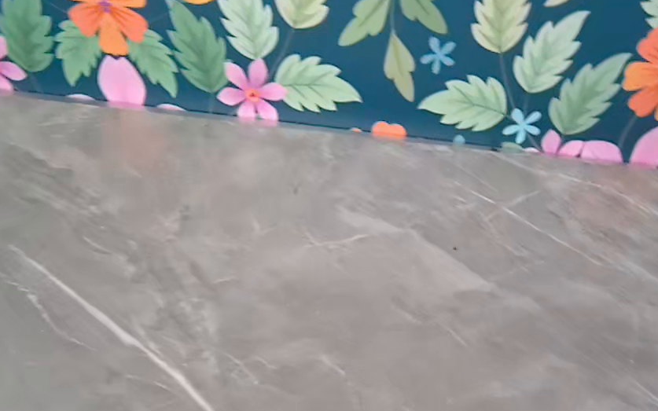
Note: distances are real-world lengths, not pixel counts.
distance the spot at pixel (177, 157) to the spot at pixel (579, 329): 12.8 inches.
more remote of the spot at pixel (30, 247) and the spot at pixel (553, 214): The spot at pixel (553, 214).
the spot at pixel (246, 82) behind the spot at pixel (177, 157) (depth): 2.7 inches.
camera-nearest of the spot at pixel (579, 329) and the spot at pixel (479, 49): The spot at pixel (579, 329).
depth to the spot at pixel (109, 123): 18.7 inches.
